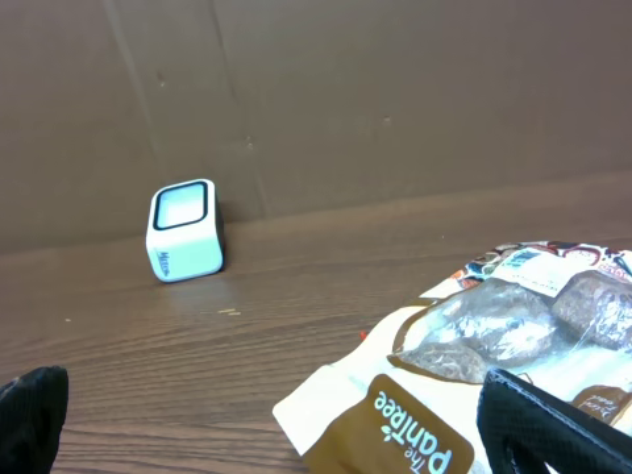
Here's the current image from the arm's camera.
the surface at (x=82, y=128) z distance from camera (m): 0.622
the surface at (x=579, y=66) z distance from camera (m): 0.542
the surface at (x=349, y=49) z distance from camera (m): 0.547
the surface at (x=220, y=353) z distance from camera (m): 0.393
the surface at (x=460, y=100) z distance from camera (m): 0.568
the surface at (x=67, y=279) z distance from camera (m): 0.589
